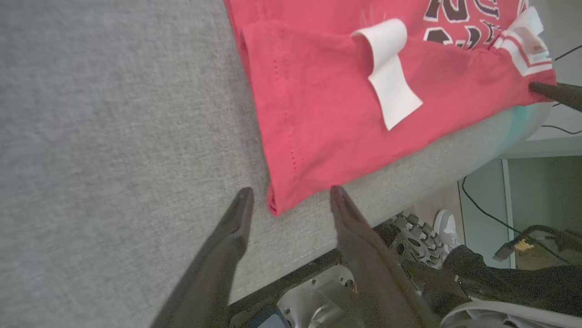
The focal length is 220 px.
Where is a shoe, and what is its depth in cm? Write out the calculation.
Position in the image: (448, 223)
Opposite edges: (438, 212), (456, 246)
Size in pixels = √((456 - 438)² + (246 - 212)²) = 38 px
Actual size ≈ 12.8 cm
Depth = focal length × actual size / size in pixels = 220 × 12.8 / 38 = 74.1 cm
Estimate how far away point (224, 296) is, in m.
0.067
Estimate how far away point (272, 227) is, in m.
0.126
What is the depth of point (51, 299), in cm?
8.0
